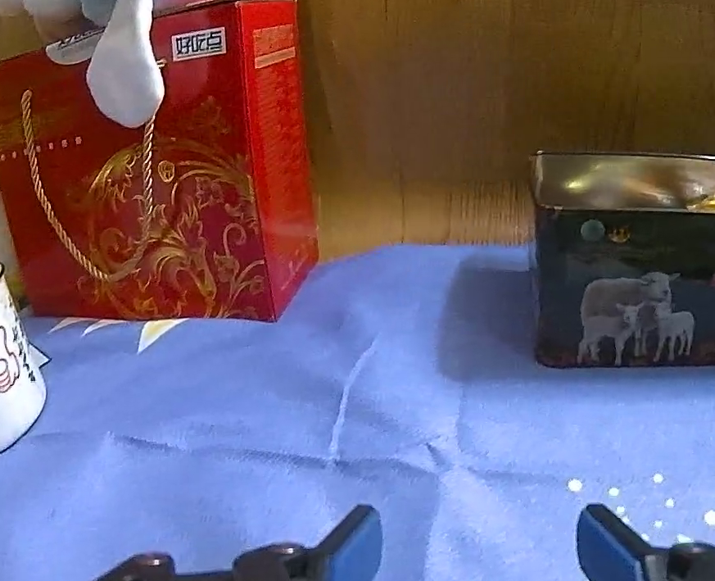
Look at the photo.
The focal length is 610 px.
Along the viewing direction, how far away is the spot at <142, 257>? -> Approx. 38.1 centimeters.
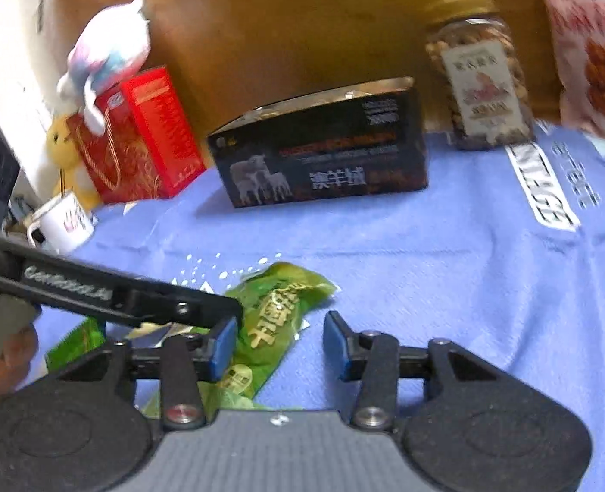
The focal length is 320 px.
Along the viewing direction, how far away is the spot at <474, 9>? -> Approx. 22.0 centimeters.
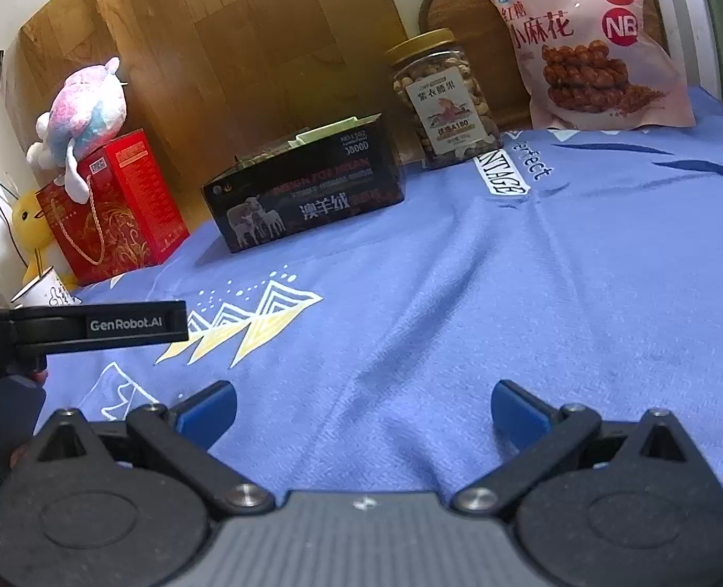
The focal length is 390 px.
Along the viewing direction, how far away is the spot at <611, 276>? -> Approx. 18.0 centimeters.
